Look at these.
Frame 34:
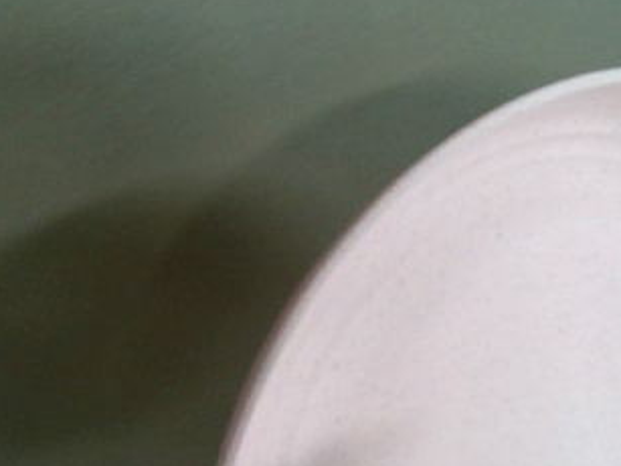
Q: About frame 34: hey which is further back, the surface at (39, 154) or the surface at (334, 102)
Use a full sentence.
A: Comparing the surface at (334, 102) and the surface at (39, 154), the more distant object is the surface at (334, 102).
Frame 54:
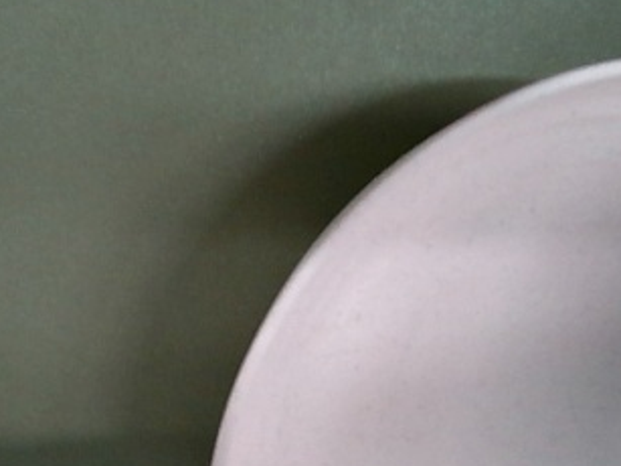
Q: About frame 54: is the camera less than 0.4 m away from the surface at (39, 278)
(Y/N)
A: Y.
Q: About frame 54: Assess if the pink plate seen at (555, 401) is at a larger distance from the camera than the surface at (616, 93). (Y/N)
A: Y.
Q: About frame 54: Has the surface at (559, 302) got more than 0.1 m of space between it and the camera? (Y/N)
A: Y.
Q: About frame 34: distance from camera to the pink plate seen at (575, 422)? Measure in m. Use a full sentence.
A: Seen from the camera, the pink plate seen at (575, 422) lies at a depth of 0.219 m.
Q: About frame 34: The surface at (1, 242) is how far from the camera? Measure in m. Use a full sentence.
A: The estimated depth of the surface at (1, 242) from the camera is 0.195 m.
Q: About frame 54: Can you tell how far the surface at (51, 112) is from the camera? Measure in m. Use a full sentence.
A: The surface at (51, 112) appears at a camera distance of 0.179 m.
